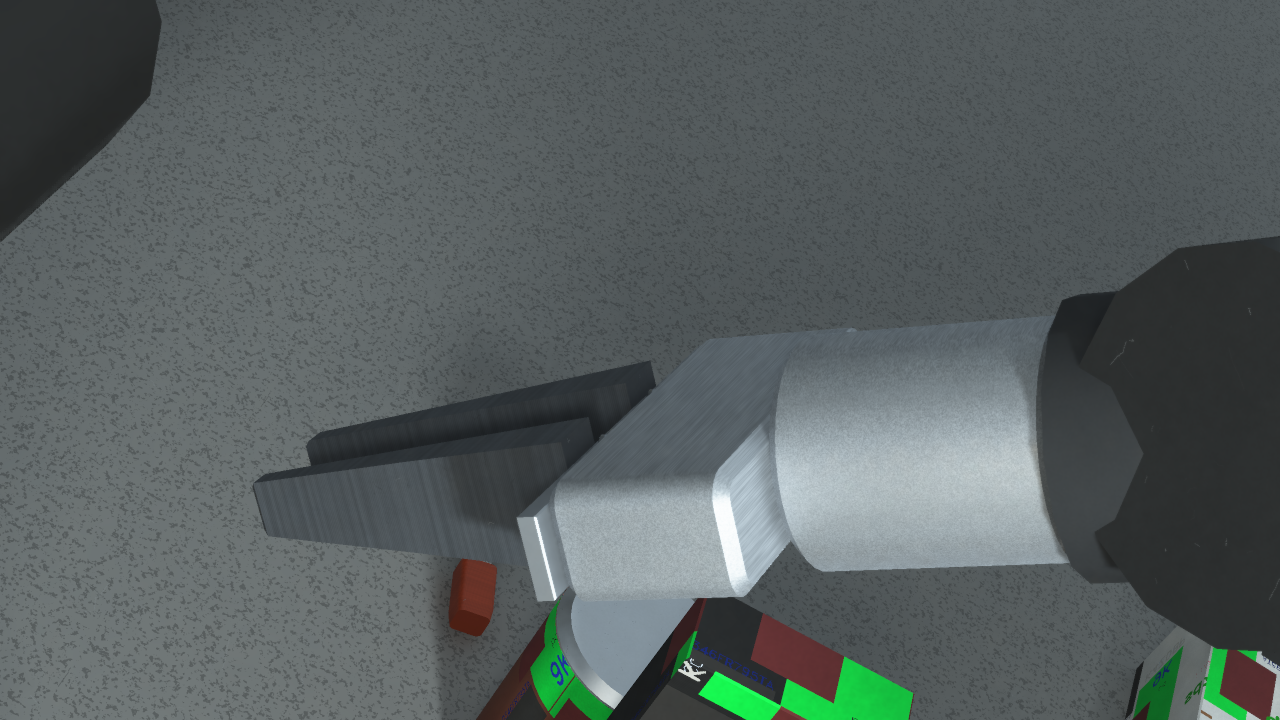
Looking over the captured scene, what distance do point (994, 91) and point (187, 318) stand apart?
643 millimetres

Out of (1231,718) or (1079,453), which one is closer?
(1079,453)

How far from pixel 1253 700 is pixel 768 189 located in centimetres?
40.6

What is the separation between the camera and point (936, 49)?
1579 millimetres

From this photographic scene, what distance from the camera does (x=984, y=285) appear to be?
1421mm

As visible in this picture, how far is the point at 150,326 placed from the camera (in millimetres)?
1100

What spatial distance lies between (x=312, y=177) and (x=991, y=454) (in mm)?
654

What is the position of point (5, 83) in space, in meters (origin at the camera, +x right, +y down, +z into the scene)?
(-0.133, -0.058, 0.529)

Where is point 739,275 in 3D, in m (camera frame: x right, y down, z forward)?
(0.052, -0.044, 1.322)

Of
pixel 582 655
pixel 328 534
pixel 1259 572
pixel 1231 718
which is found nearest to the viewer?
pixel 1259 572

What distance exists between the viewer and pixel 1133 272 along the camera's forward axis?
4.931ft

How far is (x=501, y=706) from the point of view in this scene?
3.170 ft

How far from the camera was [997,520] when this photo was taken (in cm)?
62.9

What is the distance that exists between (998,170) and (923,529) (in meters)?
0.899

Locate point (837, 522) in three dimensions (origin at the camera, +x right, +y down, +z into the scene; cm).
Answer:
(5.1, 4.2, 64.7)

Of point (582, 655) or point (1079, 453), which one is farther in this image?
point (582, 655)

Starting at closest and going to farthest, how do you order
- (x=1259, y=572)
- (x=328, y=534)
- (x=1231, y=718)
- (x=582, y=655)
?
(x=1259, y=572), (x=328, y=534), (x=582, y=655), (x=1231, y=718)

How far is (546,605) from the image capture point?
3.586 ft

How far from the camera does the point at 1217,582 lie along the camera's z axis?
58.9 cm

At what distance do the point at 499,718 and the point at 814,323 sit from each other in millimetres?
416

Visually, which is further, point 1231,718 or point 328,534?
point 1231,718

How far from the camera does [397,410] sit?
3.722 ft

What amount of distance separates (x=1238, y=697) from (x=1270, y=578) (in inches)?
23.05
